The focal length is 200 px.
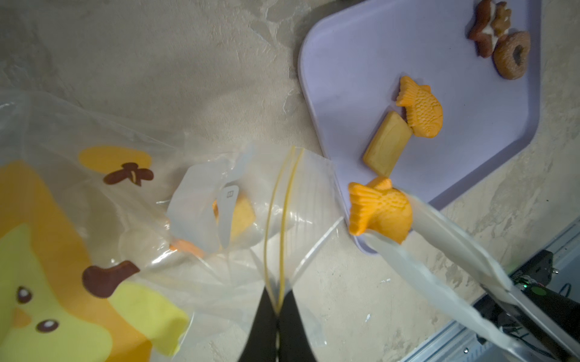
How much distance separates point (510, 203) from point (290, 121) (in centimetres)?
36.6

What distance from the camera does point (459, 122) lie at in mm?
234

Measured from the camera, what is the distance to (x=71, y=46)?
0.407 feet

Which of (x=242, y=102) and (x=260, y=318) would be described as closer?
(x=260, y=318)

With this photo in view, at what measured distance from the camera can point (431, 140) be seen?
227 mm

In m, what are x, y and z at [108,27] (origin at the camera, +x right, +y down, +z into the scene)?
(-0.109, -0.088, 0.128)

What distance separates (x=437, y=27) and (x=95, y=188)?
32.4cm

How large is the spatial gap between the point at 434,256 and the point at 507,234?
0.15m

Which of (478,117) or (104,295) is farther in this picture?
(478,117)

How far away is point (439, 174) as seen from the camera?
0.24 metres

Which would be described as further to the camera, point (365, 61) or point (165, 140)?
point (365, 61)

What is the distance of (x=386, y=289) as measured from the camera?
25.2 cm

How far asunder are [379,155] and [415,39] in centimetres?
11.2

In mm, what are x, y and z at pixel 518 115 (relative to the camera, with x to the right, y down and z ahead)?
(307, -73, 262)

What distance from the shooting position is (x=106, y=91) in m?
0.13

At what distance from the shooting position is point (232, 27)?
0.488 ft

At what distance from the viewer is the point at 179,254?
0.15m
